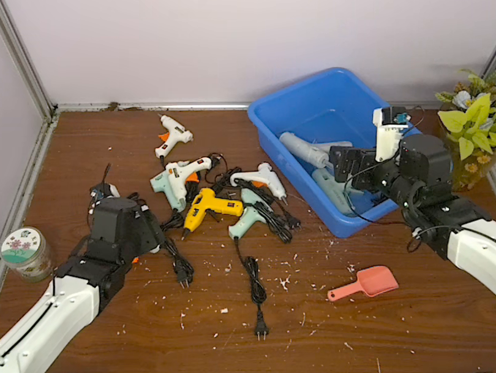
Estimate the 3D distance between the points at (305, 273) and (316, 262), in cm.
3.3
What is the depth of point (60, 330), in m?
0.525
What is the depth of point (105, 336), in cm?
86.2
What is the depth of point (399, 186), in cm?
68.6
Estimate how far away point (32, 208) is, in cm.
105.5
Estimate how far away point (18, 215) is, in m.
1.079
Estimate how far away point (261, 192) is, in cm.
103.2
